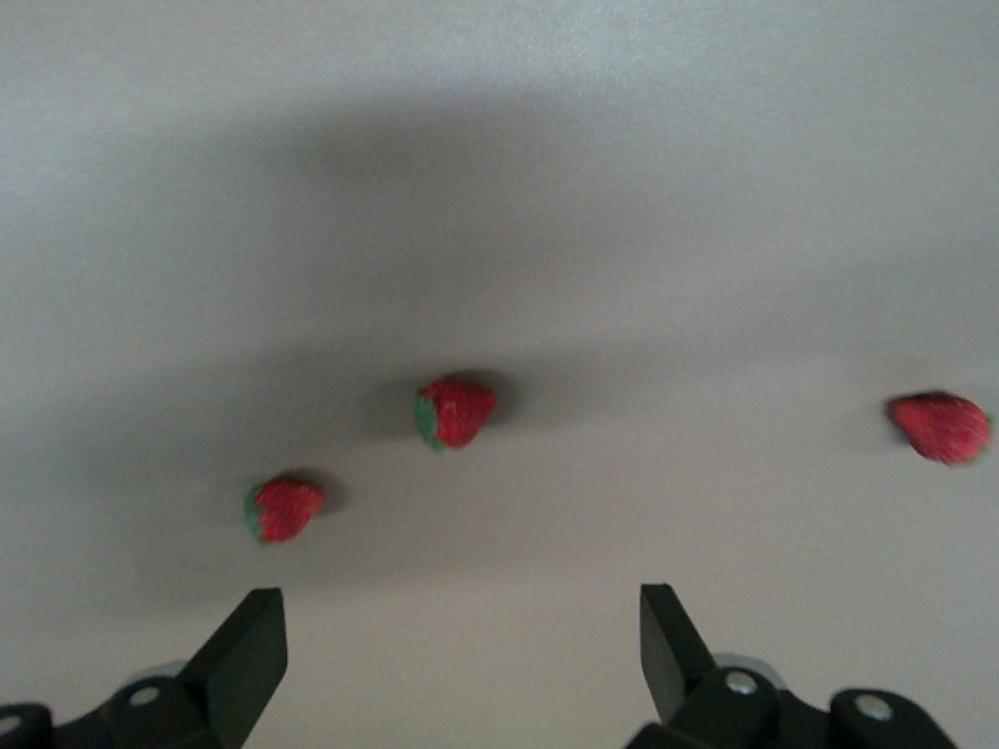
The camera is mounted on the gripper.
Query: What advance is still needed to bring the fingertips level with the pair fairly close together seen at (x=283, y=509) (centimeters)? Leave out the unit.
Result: 12.7
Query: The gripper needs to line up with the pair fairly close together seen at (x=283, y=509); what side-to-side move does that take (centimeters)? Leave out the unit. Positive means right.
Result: -9.4
